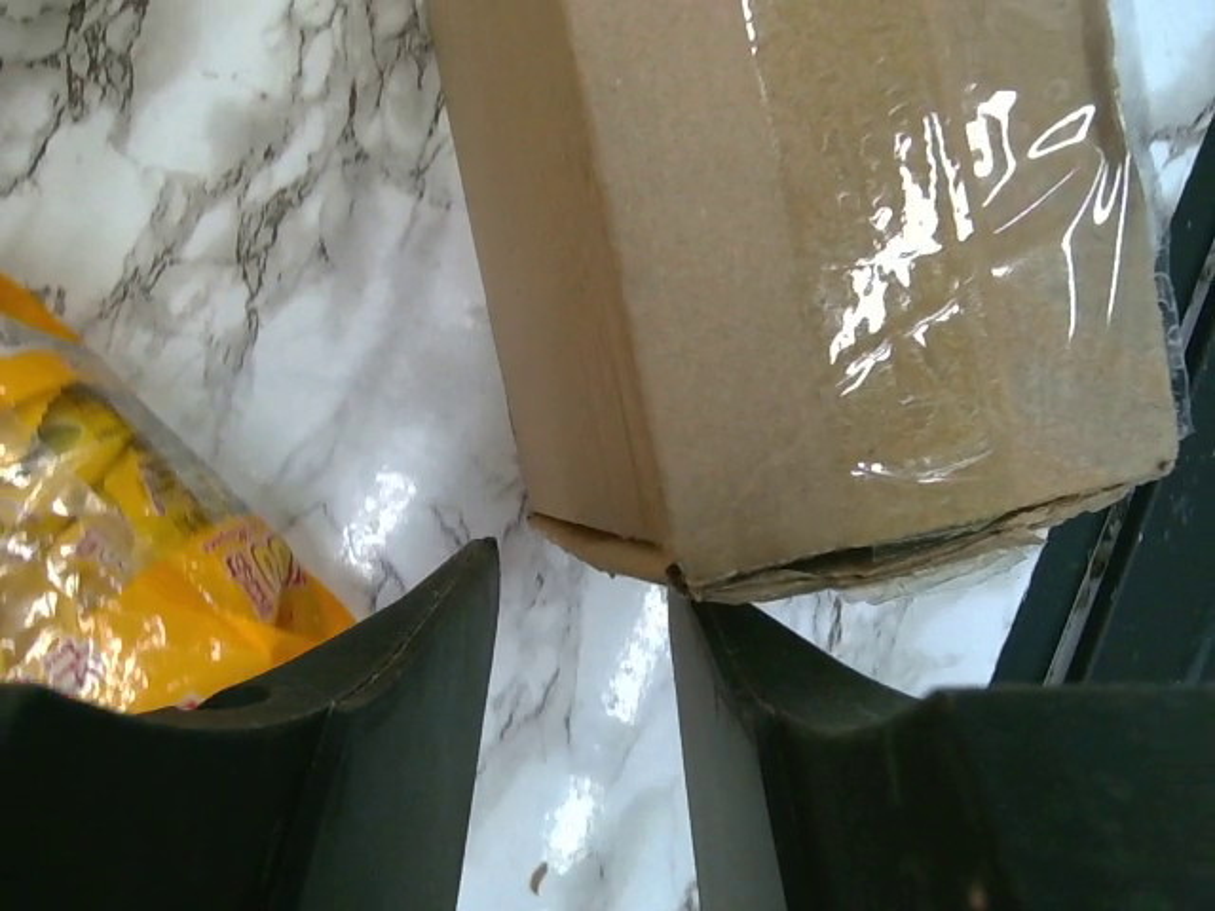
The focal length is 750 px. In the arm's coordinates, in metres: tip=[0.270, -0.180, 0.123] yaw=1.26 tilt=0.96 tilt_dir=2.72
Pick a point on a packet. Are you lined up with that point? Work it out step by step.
Packet: pixel (149, 596)
Spot straight below the gripper: (546, 543)
Error right in the image ≈ -0.097 m
Error up in the image ≈ -0.010 m
Image right, in the arm's axes = (cos(yaw), sin(yaw)) = (cos(1.26), sin(1.26)) = (0.306, 0.952)
Image up, in the arm's axes = (-sin(yaw), cos(yaw)) = (-0.952, 0.306)
Move = error right * image right + error up * image up = -0.097 * (0.306, 0.952) + (-0.010) * (-0.952, 0.306) = (-0.020, -0.095) m
Goal = tip + move = (0.270, -0.180) + (-0.020, -0.095) = (0.250, -0.275) m
Distance to move = sqrt((-0.020)^2 + (-0.095)^2) = 0.097 m
Lined up (within 0.02 m)? 0.097 >= 0.02, so no
